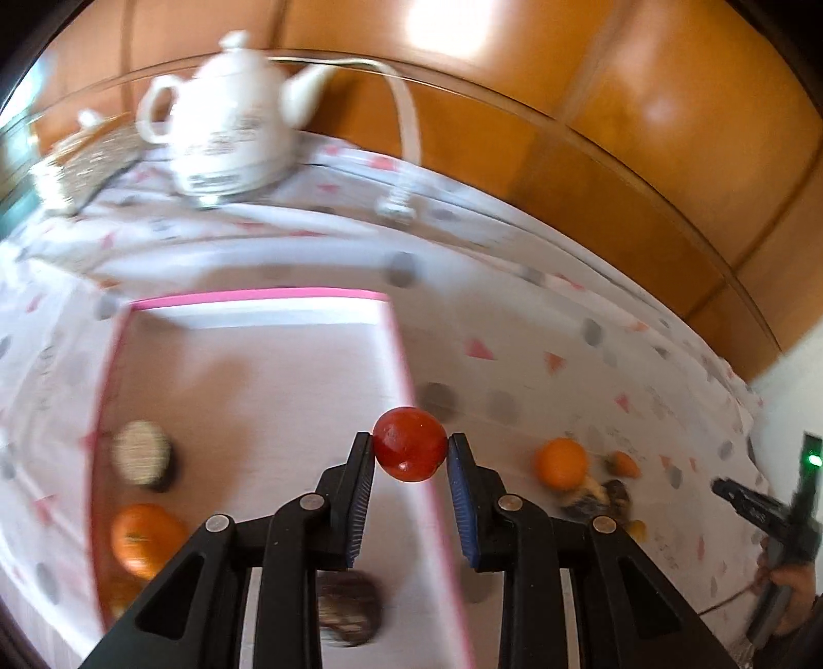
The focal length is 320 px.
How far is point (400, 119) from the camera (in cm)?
30.9
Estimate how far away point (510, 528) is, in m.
0.068
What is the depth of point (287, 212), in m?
0.255
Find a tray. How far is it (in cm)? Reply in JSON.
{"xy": [261, 386], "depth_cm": 18.0}
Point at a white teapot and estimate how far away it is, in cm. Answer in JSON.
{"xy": [230, 136], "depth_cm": 20.9}
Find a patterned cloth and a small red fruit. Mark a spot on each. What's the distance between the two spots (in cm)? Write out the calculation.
Patterned cloth: pixel (530, 342), depth ≈ 27.6 cm
Small red fruit: pixel (410, 440), depth ≈ 11.3 cm
Offset across the image ≈ 11.9 cm
Depth offset = 27.6 − 11.3 = 16.3 cm
Total distance = √(offset across the image² + depth offset²) = √(11.9² + 16.3²) = 20.2 cm
